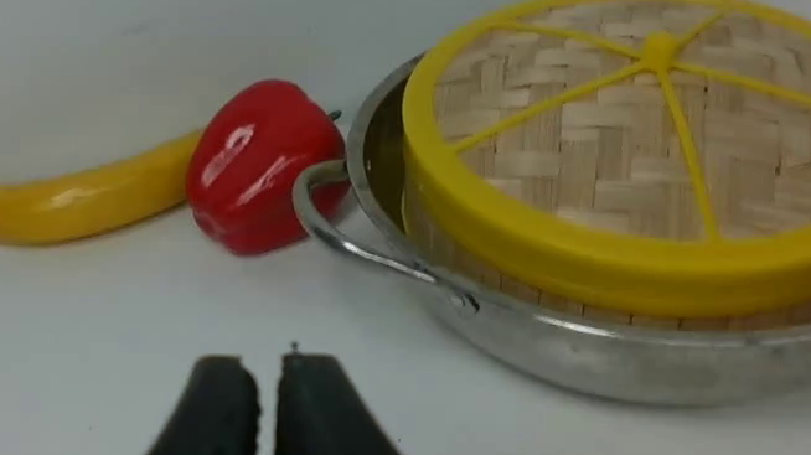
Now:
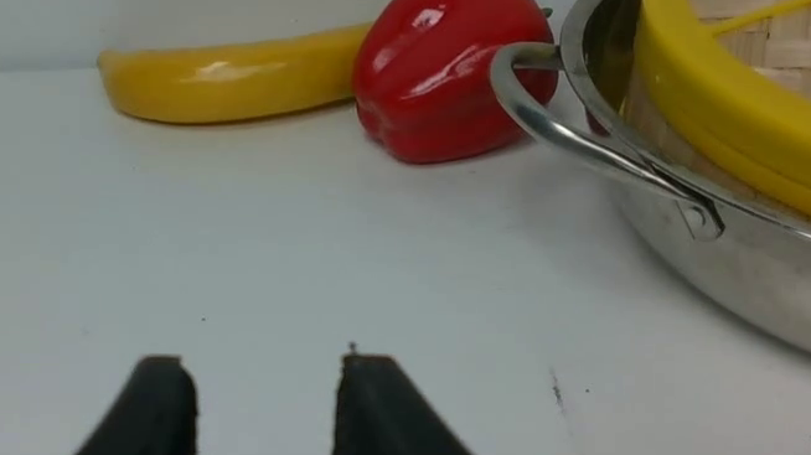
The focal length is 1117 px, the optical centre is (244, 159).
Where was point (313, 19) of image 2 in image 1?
[146, 129]
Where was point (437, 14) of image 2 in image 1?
[248, 132]
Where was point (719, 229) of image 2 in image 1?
[475, 309]
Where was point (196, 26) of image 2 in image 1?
[44, 149]
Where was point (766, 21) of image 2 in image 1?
[493, 138]
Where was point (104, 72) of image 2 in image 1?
out of view
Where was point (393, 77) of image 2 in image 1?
[220, 191]
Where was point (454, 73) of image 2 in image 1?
[269, 182]
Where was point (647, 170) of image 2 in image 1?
[418, 270]
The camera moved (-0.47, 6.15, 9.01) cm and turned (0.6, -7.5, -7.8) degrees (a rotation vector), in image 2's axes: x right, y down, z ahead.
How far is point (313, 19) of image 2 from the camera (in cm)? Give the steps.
Match in image 1: (146, 129)
Lens distortion: small
With the camera's turn undone = (146, 129) rotated by (-0.6, 7.5, 7.8) degrees = (296, 138)
Disparity in y = 138 - 19 = 119 px
Pixels from centre = 138 - 159 = -21 px
Depth = (focal length · move down - pixels from centre · move ahead) / disparity = (1117 · 6.15 - (-21) · 9.01) / 119 = (6869.55 - (-189.21)) / 119 = 7058.76 / 119 = 59.3 cm
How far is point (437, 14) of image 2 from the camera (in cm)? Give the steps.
Match in image 1: (248, 132)
Lens distortion: small
With the camera's turn undone = (248, 132) rotated by (-0.6, 7.5, 7.8) degrees = (398, 154)
Disparity in y = 154 - 14 = 140 px
Pixels from centre = 154 - 159 = -5 px
Depth = (focal length · move down - pixels from centre · move ahead) / disparity = (1117 · 6.15 - (-5) · 9.01) / 140 = (6869.55 - (-45.05)) / 140 = 6914.6 / 140 = 49.4 cm
